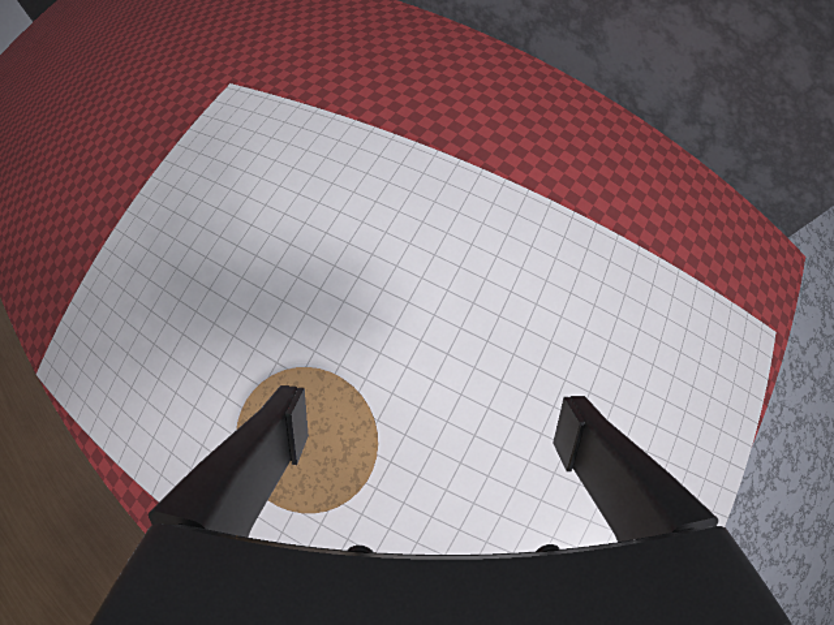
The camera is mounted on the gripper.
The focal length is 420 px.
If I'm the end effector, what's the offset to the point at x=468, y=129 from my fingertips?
Right 4.1 centimeters, up 12.6 centimeters, forward 26.5 centimeters
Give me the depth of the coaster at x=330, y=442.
27.3 centimeters
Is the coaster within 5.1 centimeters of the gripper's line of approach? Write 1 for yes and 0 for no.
0
